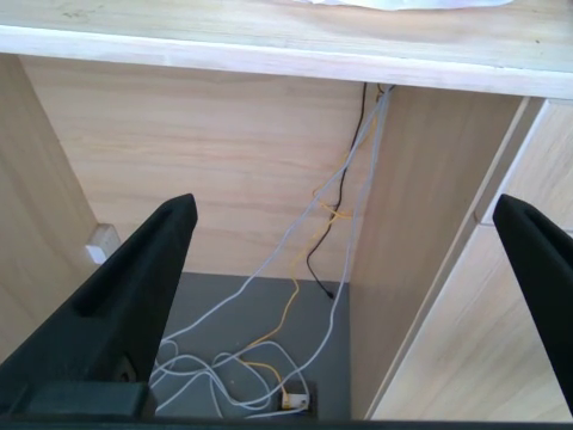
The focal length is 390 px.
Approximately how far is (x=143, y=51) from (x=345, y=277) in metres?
0.983

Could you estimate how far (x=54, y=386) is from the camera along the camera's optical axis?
0.223 feet

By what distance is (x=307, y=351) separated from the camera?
42.42 inches

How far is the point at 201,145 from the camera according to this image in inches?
35.88

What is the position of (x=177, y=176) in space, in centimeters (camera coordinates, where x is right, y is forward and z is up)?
(-26.2, 98.5, 9.1)

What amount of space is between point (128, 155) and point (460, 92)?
0.773m

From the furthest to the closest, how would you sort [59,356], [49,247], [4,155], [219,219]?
[219,219] → [49,247] → [4,155] → [59,356]

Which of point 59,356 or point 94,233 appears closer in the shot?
point 59,356

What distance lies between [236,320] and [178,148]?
0.504 m

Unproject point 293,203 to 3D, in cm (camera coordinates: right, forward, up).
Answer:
(1.6, 100.8, 2.6)

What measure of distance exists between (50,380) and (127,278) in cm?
2.8

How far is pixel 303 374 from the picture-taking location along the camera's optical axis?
1042mm

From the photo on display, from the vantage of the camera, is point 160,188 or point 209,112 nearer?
point 209,112

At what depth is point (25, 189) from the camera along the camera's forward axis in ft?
2.794

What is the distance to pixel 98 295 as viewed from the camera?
0.089 metres

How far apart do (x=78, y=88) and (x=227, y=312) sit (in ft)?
2.176

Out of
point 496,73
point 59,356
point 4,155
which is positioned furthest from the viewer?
point 4,155

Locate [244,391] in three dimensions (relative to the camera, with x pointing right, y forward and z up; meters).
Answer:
(-0.108, 1.018, -0.449)

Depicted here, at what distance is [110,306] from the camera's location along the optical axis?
3.42 inches

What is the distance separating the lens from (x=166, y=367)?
1065 millimetres

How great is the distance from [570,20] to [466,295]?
0.288 m

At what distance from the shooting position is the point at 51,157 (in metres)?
0.918
